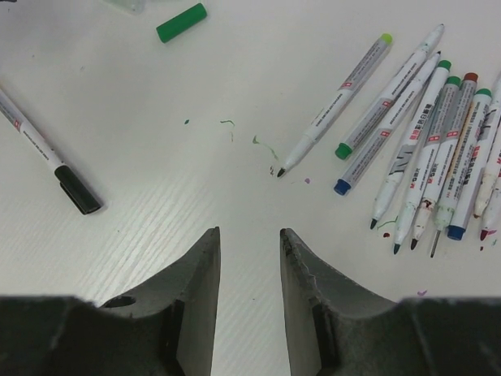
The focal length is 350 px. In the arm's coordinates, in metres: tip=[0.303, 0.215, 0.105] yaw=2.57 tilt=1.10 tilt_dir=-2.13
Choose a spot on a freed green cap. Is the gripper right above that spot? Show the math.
Freed green cap: pixel (187, 19)
Spot straight below the gripper: (255, 249)
Offset right in the picture ~ -0.051 m
Offset up in the picture ~ 0.174 m
Picture right, in the arm's axes = (cos(yaw), sin(yaw)) = (cos(2.57), sin(2.57)) = (-0.841, 0.541)
Picture up, in the arm's axes = (-sin(yaw), cos(yaw)) = (-0.541, -0.841)
Move = offset right * picture right + offset up * picture up = -0.051 * (-0.841, 0.541) + 0.174 * (-0.541, -0.841) = (-0.051, -0.174) m
New position = tip + move = (0.303, 0.215) + (-0.051, -0.174) = (0.252, 0.041) m
Distance to move = sqrt((-0.051)**2 + (-0.174)**2) = 0.181 m
Lined up (within 0.02 m)? 0.181 >= 0.02, so no
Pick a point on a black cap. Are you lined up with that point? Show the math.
Black cap: pixel (76, 191)
Spot straight below the gripper: (255, 249)
Offset right in the picture ~ -0.126 m
Offset up in the picture ~ 0.040 m
Picture right, in the arm's axes = (cos(yaw), sin(yaw)) = (cos(2.57), sin(2.57)) = (-0.841, 0.541)
Picture up, in the arm's axes = (-sin(yaw), cos(yaw)) = (-0.541, -0.841)
Move = offset right * picture right + offset up * picture up = -0.126 * (-0.841, 0.541) + 0.040 * (-0.541, -0.841) = (0.084, -0.102) m
New position = tip + move = (0.303, 0.215) + (0.084, -0.102) = (0.387, 0.113) m
Distance to move = sqrt(0.084**2 + (-0.102)**2) = 0.132 m
Lined up (within 0.02 m)? 0.132 >= 0.02, so no
